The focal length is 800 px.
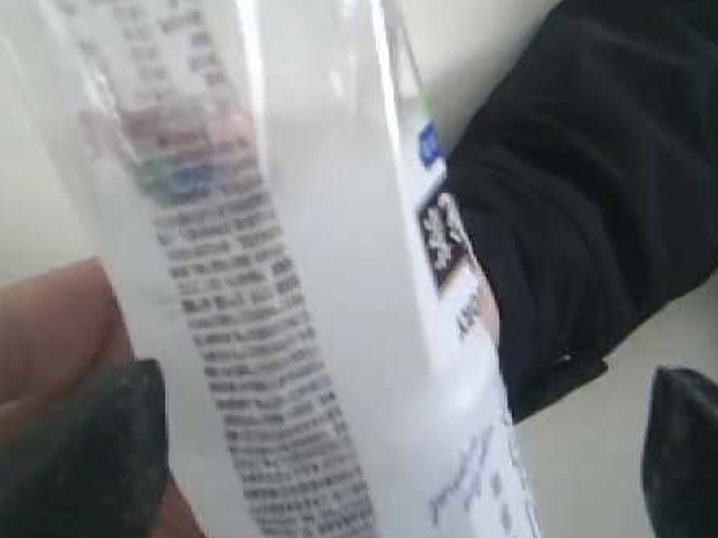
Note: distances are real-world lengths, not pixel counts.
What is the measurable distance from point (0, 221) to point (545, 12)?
30.4 cm

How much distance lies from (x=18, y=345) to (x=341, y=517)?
6.6cm

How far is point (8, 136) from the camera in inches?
8.88

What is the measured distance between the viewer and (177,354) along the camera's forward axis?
0.12 m

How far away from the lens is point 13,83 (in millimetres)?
228

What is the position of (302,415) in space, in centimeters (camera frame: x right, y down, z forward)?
(-0.9, 2.2, 12.5)

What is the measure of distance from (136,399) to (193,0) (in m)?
0.05

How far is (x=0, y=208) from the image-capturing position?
0.22 meters

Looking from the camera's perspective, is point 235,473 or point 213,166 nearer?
point 213,166

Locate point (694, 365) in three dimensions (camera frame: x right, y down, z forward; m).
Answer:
(0.207, 0.059, 0.488)

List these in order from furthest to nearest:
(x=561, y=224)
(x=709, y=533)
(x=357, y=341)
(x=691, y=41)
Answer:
(x=691, y=41) → (x=561, y=224) → (x=357, y=341) → (x=709, y=533)

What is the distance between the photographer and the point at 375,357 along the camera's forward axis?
12.4 cm

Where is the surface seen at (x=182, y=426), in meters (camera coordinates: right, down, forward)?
(-0.028, 0.025, 0.130)

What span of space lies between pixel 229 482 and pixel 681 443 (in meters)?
0.07

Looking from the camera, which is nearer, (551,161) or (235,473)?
(235,473)

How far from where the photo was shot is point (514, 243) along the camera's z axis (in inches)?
10.39

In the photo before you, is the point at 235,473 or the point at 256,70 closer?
the point at 256,70

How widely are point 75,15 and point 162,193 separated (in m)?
0.03

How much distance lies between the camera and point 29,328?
153 millimetres

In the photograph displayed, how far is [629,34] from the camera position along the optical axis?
1.057 feet

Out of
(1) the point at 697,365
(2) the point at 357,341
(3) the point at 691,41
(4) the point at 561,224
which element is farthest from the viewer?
(1) the point at 697,365

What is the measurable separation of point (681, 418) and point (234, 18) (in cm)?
8.0

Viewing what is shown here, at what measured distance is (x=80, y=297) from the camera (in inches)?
6.41
